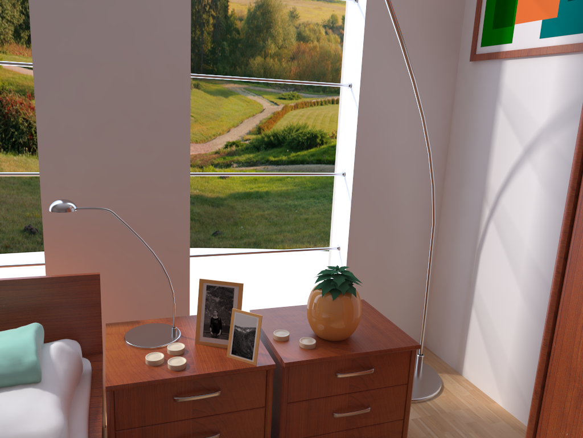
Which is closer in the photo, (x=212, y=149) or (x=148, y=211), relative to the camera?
(x=148, y=211)

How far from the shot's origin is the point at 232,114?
384 centimetres

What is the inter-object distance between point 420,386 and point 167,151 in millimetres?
1381

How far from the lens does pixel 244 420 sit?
1411 millimetres

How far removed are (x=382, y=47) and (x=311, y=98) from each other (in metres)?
1.84

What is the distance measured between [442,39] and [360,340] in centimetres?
134

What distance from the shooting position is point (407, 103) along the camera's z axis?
7.02 ft

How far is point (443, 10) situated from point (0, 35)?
288cm

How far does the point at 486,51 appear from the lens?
2003 mm

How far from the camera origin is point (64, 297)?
5.26ft

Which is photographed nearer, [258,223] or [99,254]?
[99,254]

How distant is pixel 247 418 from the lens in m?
1.41

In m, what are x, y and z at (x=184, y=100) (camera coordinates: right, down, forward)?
(-0.39, -0.43, 1.83)

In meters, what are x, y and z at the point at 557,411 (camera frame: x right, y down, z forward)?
(0.62, 0.45, 1.18)

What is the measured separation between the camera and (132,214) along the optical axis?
1863 millimetres

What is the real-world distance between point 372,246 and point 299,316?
0.67m

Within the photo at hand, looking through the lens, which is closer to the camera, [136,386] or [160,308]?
[136,386]

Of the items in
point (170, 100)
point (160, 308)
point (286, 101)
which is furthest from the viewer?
point (286, 101)

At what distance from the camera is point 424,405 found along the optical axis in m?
1.98

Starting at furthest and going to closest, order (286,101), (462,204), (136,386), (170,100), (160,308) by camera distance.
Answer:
(286,101) → (462,204) → (160,308) → (170,100) → (136,386)

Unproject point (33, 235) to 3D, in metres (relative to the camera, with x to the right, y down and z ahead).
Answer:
(-1.89, 0.12, 3.71)

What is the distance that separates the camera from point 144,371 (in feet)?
4.31

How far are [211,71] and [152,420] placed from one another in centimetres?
293
